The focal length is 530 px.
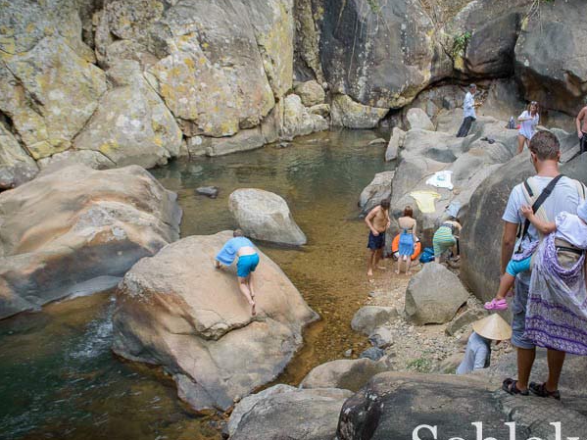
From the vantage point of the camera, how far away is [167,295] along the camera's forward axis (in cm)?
681

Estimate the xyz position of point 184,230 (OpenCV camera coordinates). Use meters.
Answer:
(-2.25, 0.22, 11.29)

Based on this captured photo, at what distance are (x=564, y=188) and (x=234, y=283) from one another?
4899 millimetres

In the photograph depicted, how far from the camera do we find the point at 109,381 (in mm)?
6828

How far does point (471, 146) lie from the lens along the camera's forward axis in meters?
12.0

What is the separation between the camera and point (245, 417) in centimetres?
436

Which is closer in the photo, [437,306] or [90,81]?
[437,306]

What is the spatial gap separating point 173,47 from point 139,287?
1107 centimetres

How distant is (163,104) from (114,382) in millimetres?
11014

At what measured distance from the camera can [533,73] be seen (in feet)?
55.9

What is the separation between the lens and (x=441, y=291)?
23.8ft

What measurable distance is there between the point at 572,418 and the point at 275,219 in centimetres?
821

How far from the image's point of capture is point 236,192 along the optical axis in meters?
11.4

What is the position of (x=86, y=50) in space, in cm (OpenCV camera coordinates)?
(-589, -487, 1556)

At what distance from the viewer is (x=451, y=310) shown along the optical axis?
23.5 feet

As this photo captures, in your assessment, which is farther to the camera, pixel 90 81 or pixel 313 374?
pixel 90 81

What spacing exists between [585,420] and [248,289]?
15.9 ft

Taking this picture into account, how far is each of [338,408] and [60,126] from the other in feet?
42.9

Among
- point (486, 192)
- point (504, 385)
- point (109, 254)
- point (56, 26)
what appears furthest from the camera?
point (56, 26)

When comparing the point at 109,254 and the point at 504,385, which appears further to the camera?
the point at 109,254

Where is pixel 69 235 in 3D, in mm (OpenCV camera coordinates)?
(-3698, 253, 9116)

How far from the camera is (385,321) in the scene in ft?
24.6

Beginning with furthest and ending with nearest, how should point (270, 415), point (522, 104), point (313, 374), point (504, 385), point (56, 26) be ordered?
point (522, 104)
point (56, 26)
point (313, 374)
point (270, 415)
point (504, 385)
